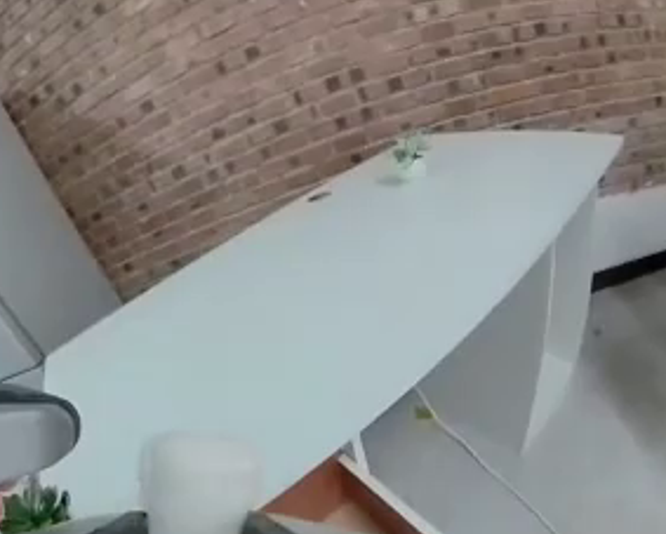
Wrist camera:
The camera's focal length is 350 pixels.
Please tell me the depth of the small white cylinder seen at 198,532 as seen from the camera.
8.7 cm
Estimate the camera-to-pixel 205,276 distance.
70.3 cm
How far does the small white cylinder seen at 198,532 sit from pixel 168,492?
1.7 cm
